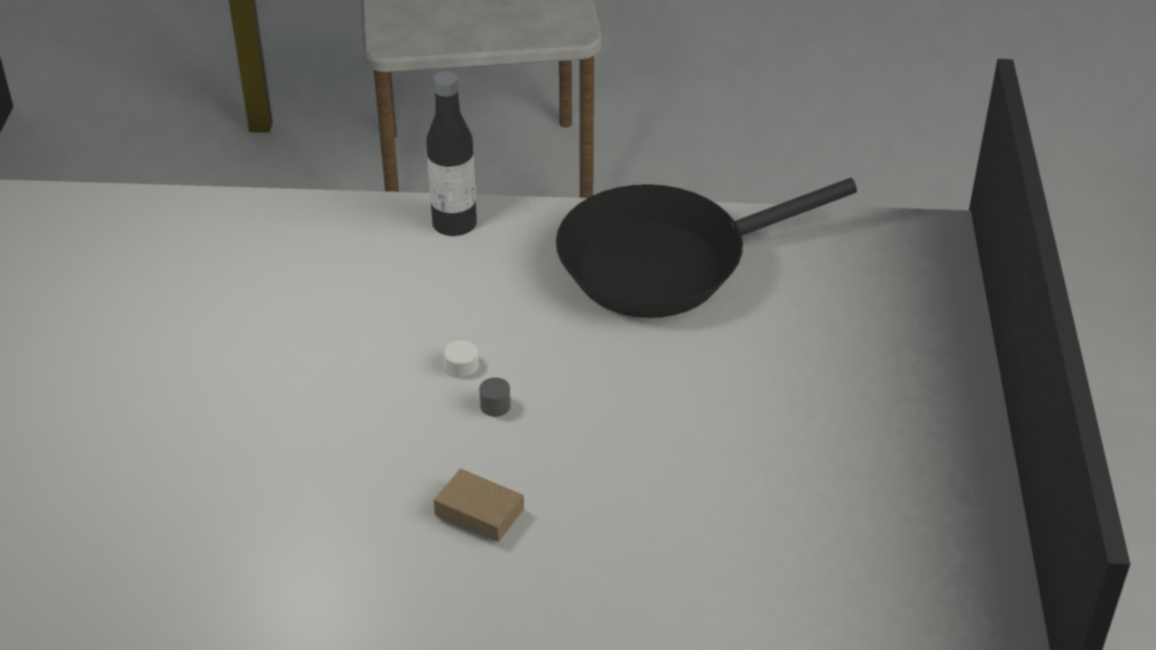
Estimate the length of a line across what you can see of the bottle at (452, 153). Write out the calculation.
Real size ~ 5.8 cm
Edges: (427, 155), (473, 152)
Size in pixels = sqrt((473 - 427)**2 + (155 - 152)**2) = 46 px
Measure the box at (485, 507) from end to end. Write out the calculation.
Real size ~ 8.9 cm
Edges: (443, 489), (515, 520)
Size in pixels = sqrt((515 - 443)**2 + (520 - 489)**2) = 78 px
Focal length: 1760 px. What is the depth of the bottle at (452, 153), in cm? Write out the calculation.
Depth = focal length * real size / size in pixels = 1760 * 5.8 / 46 = 221.9 cm
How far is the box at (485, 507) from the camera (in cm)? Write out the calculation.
Depth = focal length * real size / size in pixels = 1760 * 8.9 / 78 = 200.8 cm
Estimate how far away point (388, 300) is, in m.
2.24
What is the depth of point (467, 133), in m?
2.25
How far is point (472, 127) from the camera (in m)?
3.82
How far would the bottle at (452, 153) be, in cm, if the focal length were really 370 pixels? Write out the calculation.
Depth = focal length * real size / size in pixels = 370 * 5.8 / 46 = 46.7 cm
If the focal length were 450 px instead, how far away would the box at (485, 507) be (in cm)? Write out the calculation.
Depth = focal length * real size / size in pixels = 450 * 8.9 / 78 = 51.3 cm
